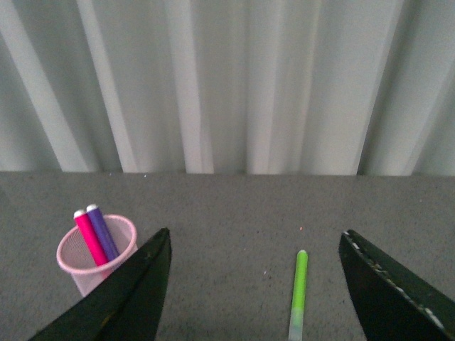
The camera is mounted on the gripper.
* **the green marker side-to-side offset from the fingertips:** right: 73 mm
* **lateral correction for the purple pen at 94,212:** left
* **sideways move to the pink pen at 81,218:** left: 172 mm
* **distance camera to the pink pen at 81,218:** 314 mm
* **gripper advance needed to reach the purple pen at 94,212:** 179 mm
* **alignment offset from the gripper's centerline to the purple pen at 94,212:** left: 161 mm, then down: 129 mm
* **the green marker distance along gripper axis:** 123 mm
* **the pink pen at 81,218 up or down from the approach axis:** down
